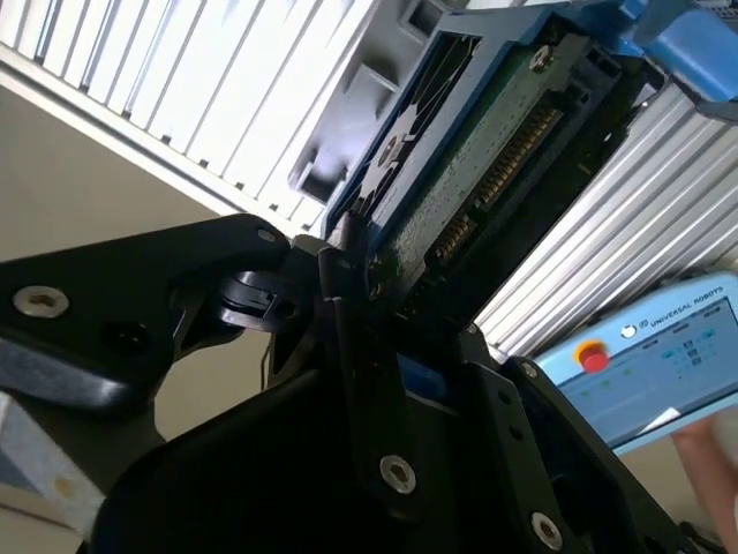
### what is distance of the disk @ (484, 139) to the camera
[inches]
about 4.3 in

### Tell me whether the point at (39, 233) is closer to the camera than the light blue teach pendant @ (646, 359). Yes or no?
no

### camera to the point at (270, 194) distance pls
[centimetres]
about 48.3 cm

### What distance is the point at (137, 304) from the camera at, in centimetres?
about 7.6 cm

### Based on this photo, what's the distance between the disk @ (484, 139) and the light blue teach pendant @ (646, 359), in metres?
about 0.547 m

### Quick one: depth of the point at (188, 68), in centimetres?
about 42.0 cm

